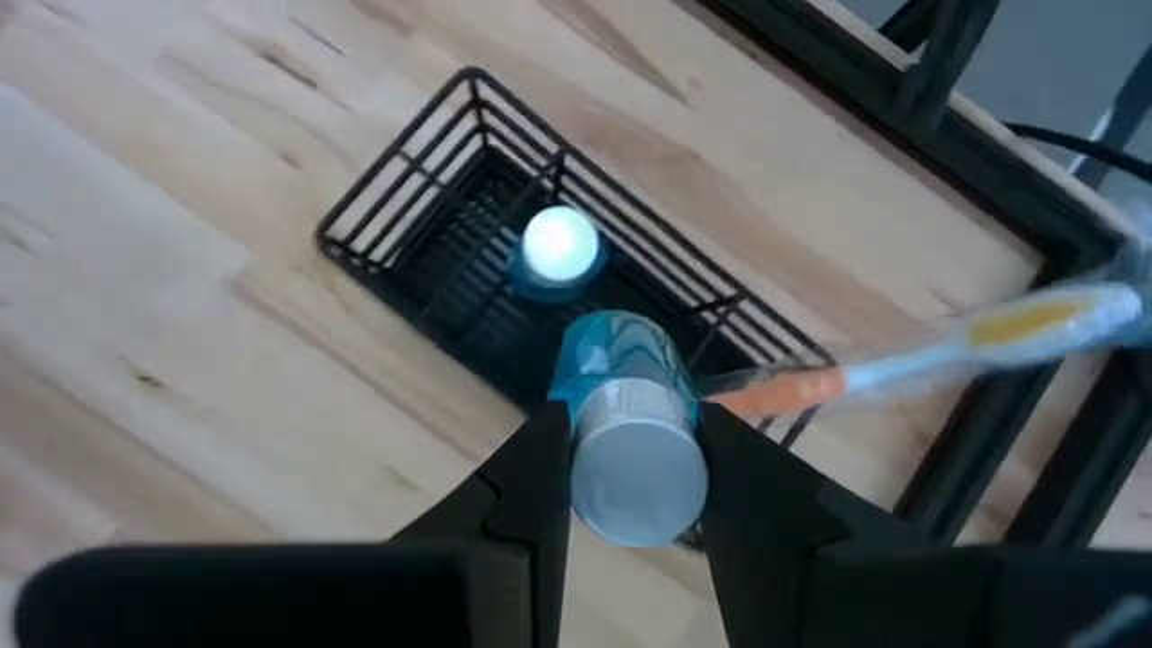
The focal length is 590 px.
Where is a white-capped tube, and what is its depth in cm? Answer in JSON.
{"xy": [558, 243], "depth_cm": 17.6}
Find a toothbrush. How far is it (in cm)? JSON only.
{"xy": [938, 346], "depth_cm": 14.5}
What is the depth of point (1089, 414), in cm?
28.1
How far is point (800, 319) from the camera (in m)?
0.286
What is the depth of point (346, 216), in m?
0.272
